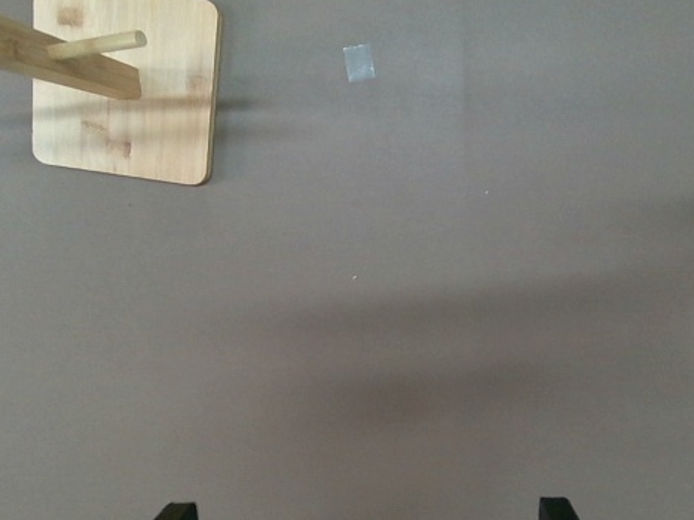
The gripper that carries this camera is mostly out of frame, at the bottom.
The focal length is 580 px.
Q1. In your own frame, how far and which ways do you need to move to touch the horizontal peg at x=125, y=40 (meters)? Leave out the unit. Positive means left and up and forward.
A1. +0.165, +0.203, +0.207

